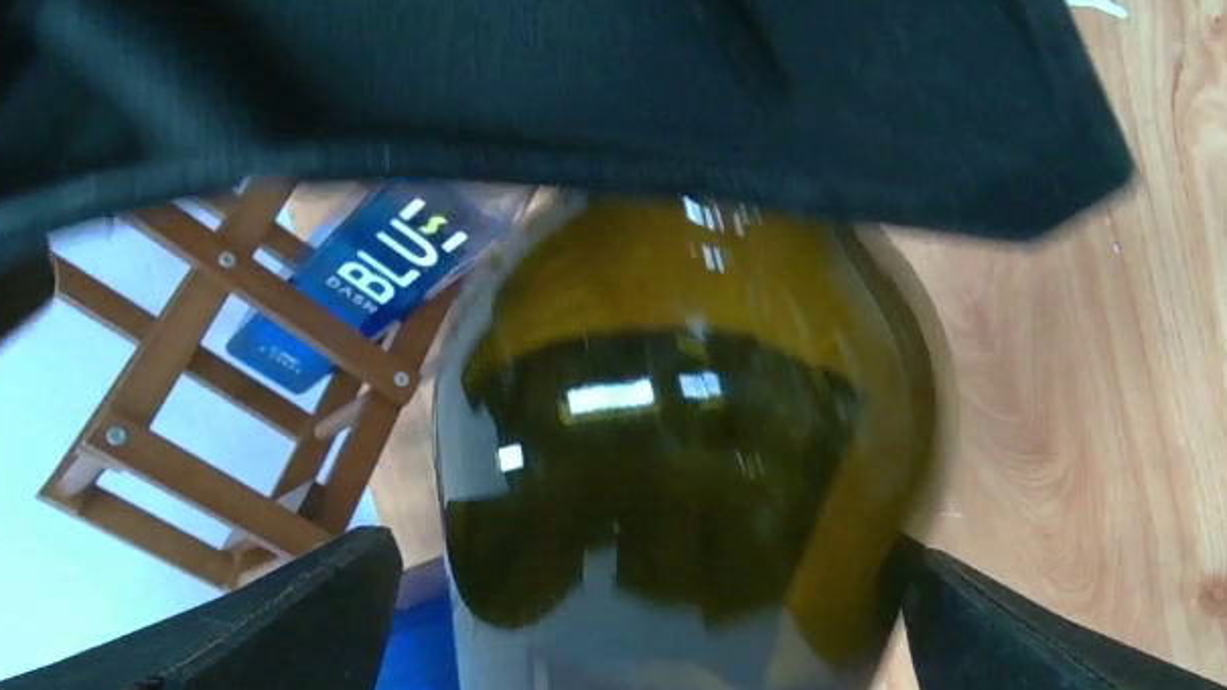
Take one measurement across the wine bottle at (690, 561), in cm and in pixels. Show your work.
True size ≈ 6.3 cm
Opposite edges: (447, 561), (883, 561)
Size in the image = 883 - 447 = 436 px
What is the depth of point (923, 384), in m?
0.114
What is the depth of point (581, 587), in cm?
11.3
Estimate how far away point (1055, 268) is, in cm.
31.4
